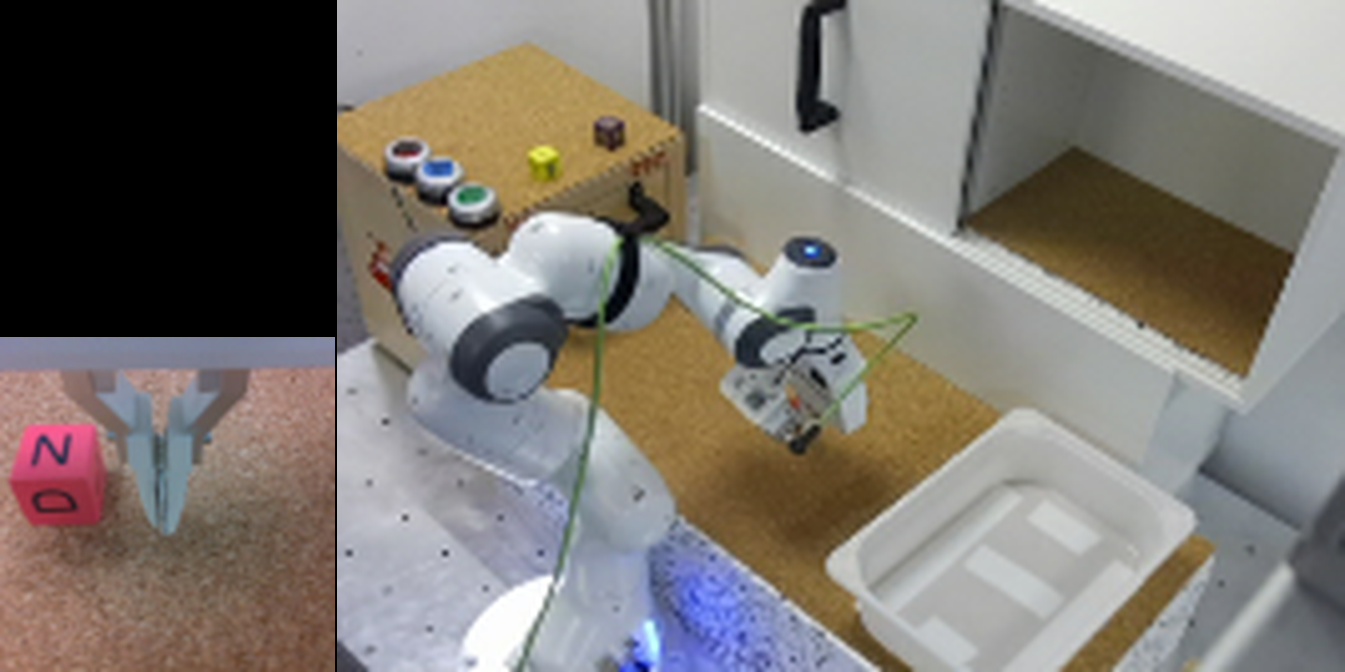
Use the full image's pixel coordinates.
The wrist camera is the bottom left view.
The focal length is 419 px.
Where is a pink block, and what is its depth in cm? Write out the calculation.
Pixel: (62, 474)
Edges: (57, 426), (57, 522)
Size in pixels = 522 - 426 = 96 px
Physical size ≈ 4.5 cm
Depth = focal length · physical size / size in pixels = 419 · 4.5 / 96 = 19.6 cm
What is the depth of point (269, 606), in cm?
17.8
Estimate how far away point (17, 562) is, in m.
0.197
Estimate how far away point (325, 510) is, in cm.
20.6
